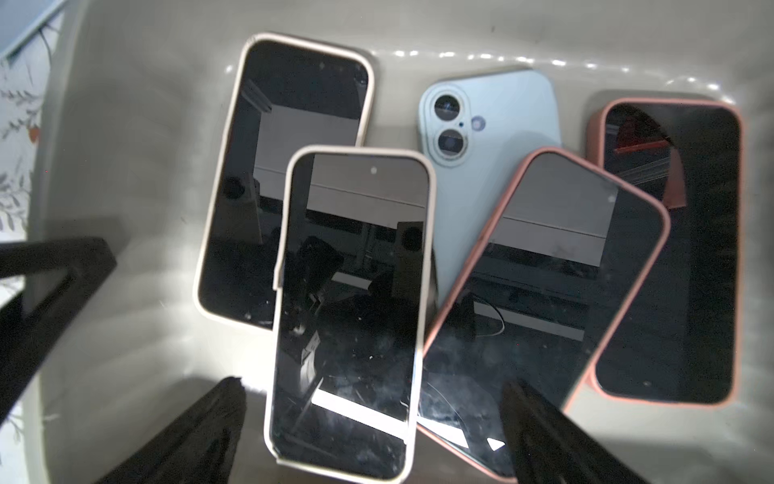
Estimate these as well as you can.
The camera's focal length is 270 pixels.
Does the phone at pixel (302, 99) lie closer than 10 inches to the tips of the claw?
Yes
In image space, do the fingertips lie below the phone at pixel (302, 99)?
Yes
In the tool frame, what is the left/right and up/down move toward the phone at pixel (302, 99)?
Left 1.6 inches; up 3.3 inches
